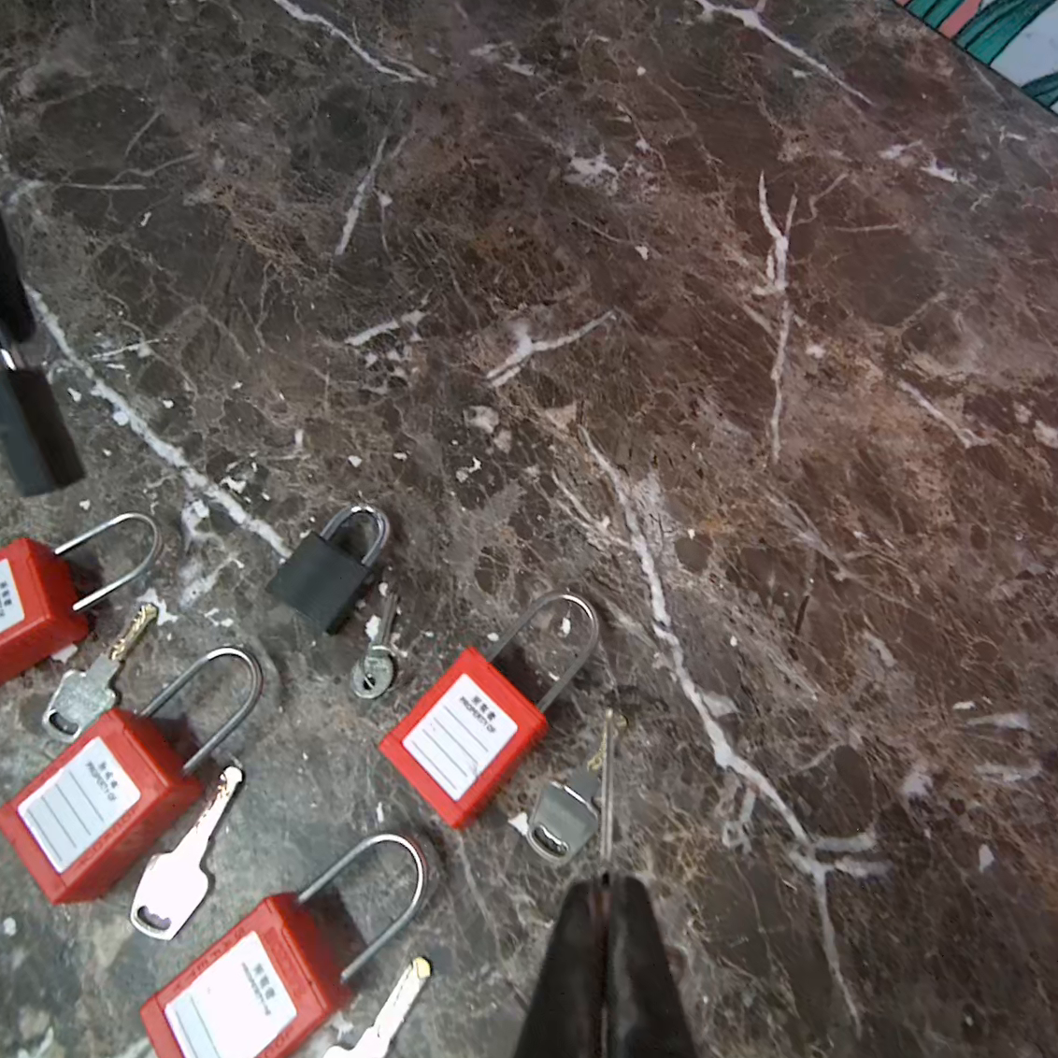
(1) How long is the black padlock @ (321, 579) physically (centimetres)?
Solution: 5.2 centimetres
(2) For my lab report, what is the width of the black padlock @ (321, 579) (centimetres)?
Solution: 3.1 centimetres
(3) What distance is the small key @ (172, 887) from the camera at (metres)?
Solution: 0.218 metres
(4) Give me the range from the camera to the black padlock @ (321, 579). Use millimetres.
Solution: 249 millimetres
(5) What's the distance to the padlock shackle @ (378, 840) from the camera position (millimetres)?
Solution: 215 millimetres
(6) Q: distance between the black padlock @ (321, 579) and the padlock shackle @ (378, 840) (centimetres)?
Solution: 9.5 centimetres
